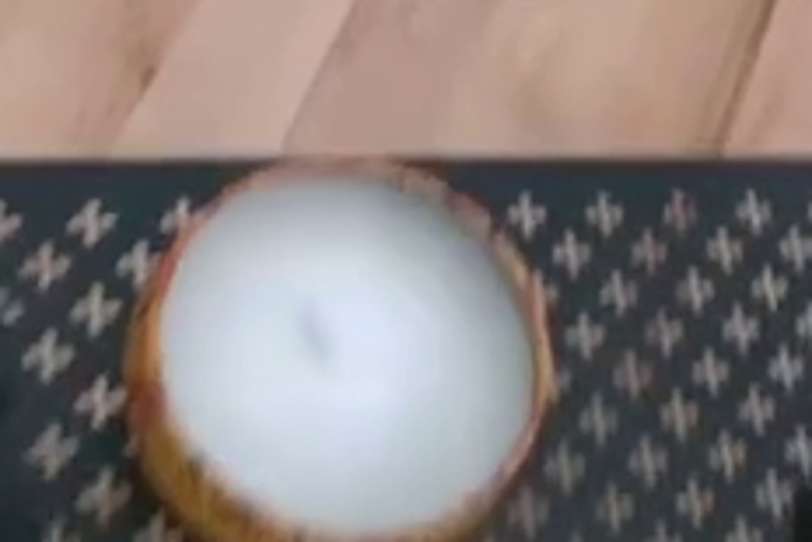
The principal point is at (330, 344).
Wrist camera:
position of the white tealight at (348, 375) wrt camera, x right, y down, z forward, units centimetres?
(0.4, 0.4, 16.2)
